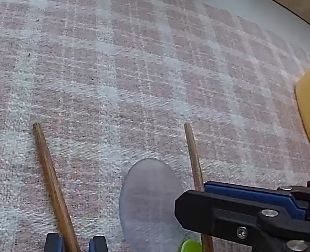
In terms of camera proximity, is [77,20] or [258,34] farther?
[258,34]

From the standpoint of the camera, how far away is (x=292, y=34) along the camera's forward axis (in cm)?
38.7

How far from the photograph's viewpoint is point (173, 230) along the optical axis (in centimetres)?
14.0

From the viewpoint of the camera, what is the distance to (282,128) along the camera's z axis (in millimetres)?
236

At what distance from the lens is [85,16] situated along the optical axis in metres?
0.199

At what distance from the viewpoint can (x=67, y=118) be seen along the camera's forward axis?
14.9 centimetres

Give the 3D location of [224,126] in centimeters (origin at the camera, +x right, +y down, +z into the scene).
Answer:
(4.8, -0.1, 20.0)

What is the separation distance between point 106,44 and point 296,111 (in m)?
0.188

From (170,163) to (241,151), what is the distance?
0.061m

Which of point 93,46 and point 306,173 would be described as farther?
point 306,173

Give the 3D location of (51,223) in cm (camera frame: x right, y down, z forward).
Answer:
(-4.4, 4.3, 11.8)

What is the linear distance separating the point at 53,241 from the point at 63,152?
4.9 centimetres

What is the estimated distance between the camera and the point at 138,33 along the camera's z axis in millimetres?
212

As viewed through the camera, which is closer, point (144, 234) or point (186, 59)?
point (144, 234)

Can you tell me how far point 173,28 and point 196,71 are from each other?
46 millimetres

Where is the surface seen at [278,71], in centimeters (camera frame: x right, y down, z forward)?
(13.1, -5.8, 28.6)

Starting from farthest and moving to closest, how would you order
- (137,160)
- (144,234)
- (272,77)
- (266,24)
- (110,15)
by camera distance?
(266,24) > (272,77) > (110,15) > (137,160) > (144,234)

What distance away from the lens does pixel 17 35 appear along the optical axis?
0.165 m

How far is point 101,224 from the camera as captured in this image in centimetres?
12.8

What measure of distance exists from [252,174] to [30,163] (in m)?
0.140

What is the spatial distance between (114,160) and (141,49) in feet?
0.301

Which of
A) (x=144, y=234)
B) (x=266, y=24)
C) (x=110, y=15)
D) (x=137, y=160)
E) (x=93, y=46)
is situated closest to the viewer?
(x=144, y=234)

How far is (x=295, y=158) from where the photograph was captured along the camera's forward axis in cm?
22.6
